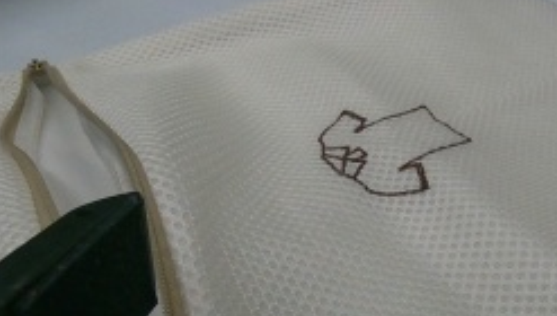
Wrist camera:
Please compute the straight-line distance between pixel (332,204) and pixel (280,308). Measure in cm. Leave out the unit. 5.2
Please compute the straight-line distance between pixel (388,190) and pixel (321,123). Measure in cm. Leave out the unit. 5.3
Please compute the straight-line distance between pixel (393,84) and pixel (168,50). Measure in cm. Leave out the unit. 12.8
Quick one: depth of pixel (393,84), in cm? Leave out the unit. 25.9
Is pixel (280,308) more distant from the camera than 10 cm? yes
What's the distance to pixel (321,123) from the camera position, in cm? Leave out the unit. 23.8
